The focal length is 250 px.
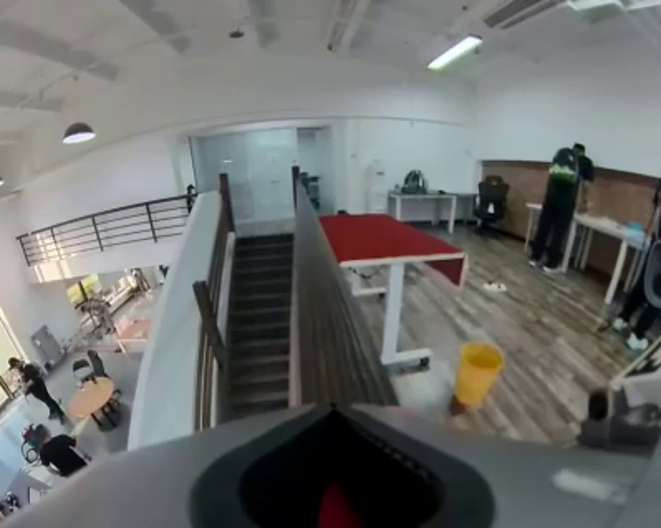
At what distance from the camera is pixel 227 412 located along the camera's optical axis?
241.8 centimetres

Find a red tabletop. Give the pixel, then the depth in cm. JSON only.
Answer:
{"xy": [390, 239], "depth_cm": 120.2}

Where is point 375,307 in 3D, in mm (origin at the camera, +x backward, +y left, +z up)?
(-1969, -362, -345)

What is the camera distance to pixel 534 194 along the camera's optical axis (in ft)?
10.090

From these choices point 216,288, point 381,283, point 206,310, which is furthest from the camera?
point 216,288

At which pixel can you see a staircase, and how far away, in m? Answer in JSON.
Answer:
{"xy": [255, 325], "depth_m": 3.236}

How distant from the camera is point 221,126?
3.809 meters

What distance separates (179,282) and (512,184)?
4.829 meters

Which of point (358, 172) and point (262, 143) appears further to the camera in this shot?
point (262, 143)

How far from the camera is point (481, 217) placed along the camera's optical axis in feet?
11.979

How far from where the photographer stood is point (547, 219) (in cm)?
237.8

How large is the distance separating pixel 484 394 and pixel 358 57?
16.188 ft

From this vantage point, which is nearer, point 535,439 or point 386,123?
point 535,439

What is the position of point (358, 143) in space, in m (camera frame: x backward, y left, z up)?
(-4.109, -0.486, 2.091)

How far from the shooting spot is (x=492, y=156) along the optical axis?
3.803 metres

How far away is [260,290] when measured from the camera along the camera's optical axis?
11.624ft

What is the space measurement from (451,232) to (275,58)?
13.417 ft

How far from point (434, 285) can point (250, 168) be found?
4367mm

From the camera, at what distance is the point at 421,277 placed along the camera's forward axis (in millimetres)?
2363
